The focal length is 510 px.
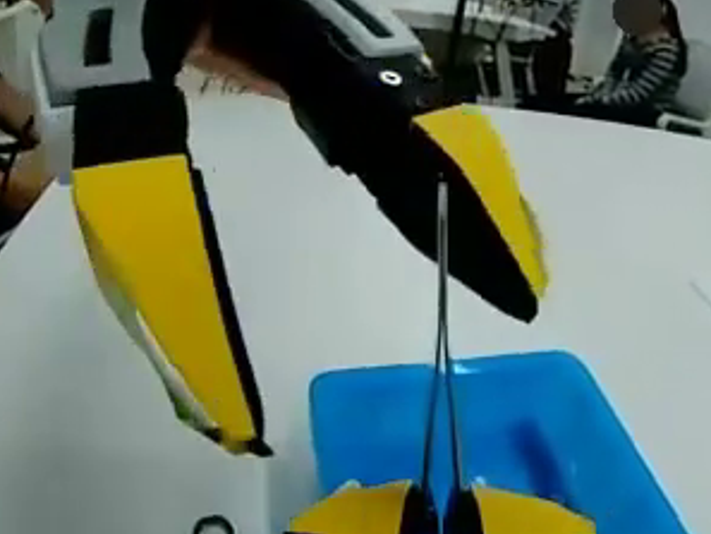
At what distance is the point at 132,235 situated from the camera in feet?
0.26

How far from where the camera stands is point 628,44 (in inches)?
70.29

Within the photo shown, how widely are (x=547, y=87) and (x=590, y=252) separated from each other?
2.21m

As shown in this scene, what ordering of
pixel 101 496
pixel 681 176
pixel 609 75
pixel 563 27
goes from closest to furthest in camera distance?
pixel 101 496 → pixel 681 176 → pixel 609 75 → pixel 563 27

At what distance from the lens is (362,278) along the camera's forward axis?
345mm

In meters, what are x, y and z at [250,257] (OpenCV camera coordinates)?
(-0.076, -0.007, 0.357)

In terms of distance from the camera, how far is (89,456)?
212 mm

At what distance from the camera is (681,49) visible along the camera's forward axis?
155.7cm

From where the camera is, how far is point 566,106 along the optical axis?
6.641 feet

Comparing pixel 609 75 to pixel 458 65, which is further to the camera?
pixel 458 65

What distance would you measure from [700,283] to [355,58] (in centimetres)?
39.5

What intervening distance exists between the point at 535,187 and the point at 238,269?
12.37 inches

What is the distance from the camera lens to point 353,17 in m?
0.12

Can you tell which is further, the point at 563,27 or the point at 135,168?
the point at 563,27

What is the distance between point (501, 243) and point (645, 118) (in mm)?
2072

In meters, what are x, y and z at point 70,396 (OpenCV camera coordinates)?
(-0.159, 0.069, 0.240)

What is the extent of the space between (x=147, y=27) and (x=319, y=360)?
0.21m

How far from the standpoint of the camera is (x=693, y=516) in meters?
0.19

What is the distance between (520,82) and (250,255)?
2.28 m

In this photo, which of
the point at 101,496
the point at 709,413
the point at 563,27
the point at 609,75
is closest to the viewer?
the point at 101,496

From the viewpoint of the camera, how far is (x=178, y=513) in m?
0.20

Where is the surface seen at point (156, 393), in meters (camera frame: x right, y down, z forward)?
(-0.108, 0.067, 0.251)

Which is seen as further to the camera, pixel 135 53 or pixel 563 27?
pixel 563 27
